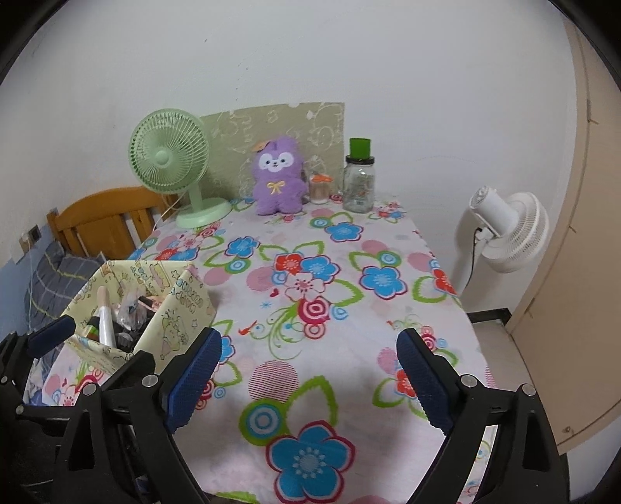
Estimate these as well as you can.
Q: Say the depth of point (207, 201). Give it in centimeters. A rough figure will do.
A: Approximately 66 centimeters.
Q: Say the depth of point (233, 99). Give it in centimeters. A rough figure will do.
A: Approximately 53 centimeters.
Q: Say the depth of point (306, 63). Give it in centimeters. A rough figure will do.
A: Approximately 47 centimeters.
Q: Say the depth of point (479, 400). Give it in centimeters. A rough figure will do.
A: Approximately 5 centimeters.
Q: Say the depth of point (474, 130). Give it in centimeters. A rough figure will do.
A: Approximately 53 centimeters.
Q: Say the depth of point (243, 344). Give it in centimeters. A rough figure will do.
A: Approximately 29 centimeters.
